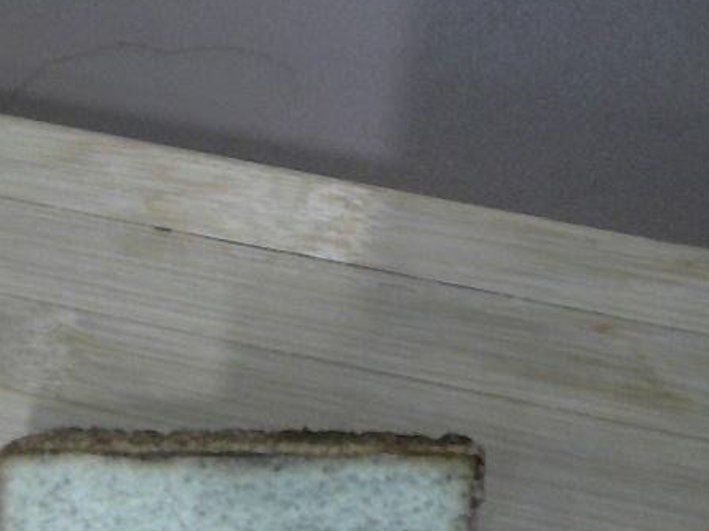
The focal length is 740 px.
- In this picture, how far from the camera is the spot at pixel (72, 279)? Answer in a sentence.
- It's roughly 17.7 cm from the lens.
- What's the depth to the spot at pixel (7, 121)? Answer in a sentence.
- The spot at pixel (7, 121) sits about 17.8 cm away.
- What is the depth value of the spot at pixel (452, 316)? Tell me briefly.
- 16.4 cm or so.
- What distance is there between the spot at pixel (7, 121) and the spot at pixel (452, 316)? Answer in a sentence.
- I'd say 11.5 cm.
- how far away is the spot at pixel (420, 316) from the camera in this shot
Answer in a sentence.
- The depth is 16.5 cm.
